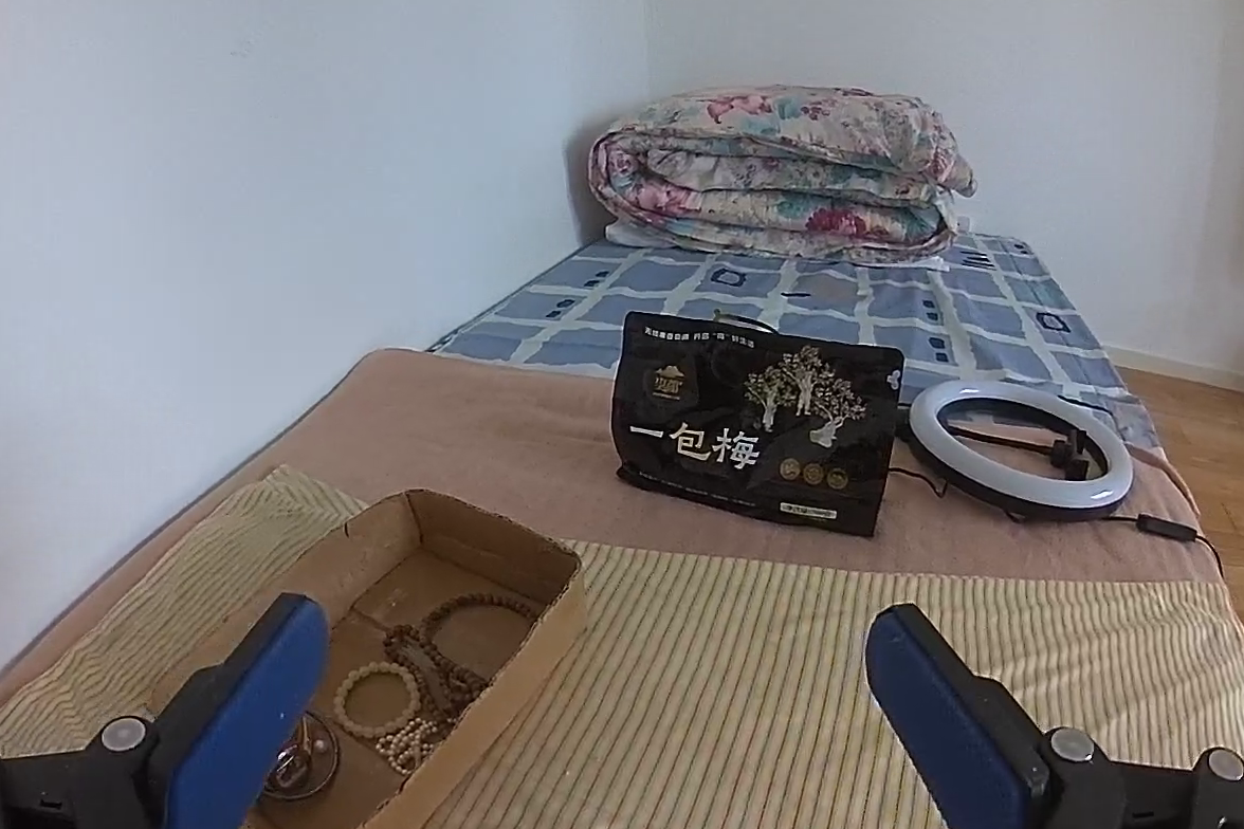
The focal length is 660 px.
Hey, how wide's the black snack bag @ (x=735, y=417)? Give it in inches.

In reality, the black snack bag @ (x=735, y=417) is 5.9 in wide.

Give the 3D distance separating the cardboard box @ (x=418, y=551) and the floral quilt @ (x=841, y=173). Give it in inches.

The real-world distance between the cardboard box @ (x=418, y=551) and the floral quilt @ (x=841, y=173) is approximately 39.2 in.

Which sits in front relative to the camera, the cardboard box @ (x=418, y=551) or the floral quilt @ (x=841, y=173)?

The nearer to the camera, of the cardboard box @ (x=418, y=551) and the floral quilt @ (x=841, y=173), is the cardboard box.

